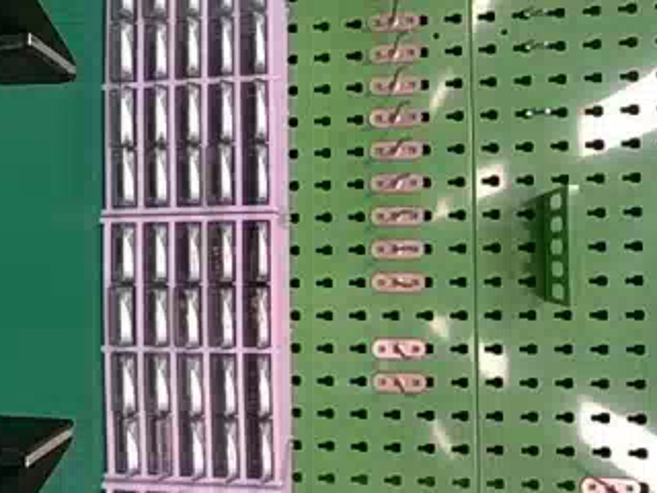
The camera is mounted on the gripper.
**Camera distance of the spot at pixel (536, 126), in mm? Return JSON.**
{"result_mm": 685}

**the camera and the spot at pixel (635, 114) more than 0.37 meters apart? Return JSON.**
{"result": true}

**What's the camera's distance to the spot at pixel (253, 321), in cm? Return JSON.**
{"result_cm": 53.1}

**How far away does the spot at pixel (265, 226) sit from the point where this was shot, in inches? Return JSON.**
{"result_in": 20.9}

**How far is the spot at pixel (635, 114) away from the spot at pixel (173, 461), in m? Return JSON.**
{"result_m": 0.811}

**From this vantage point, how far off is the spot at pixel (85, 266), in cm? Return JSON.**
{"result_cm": 50.4}

